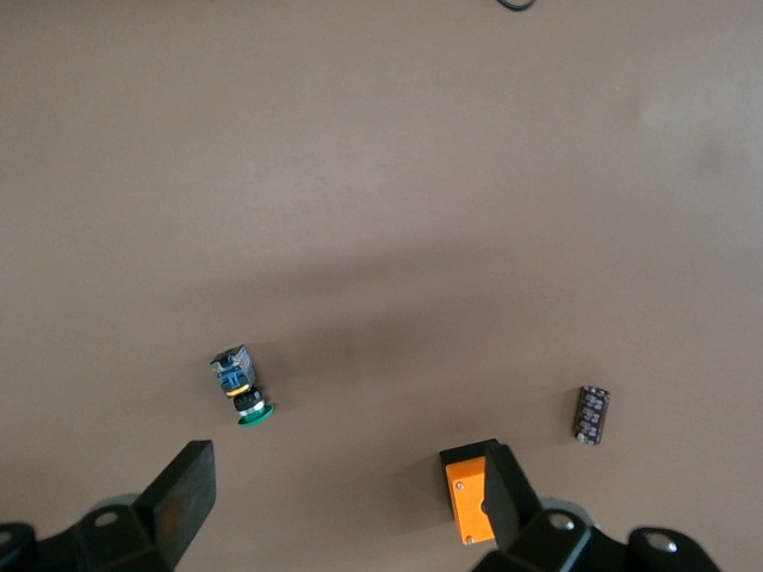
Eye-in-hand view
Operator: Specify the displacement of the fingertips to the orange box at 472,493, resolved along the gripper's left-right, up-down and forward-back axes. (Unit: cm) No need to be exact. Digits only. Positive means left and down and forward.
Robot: (-11, 19, 30)
